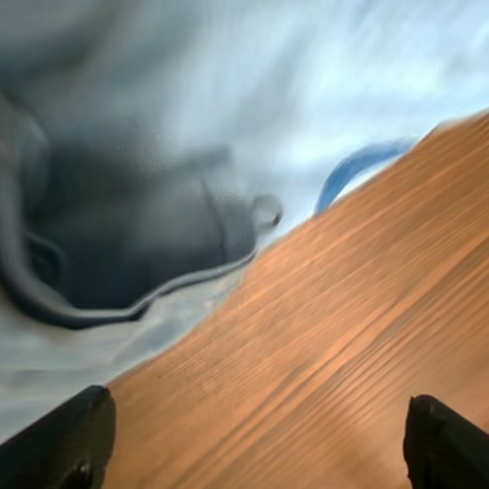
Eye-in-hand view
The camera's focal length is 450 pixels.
> How far off is the grey garment located at [160, 110] from the hand's fingertips? (in cm) Leave out the unit.
9.7
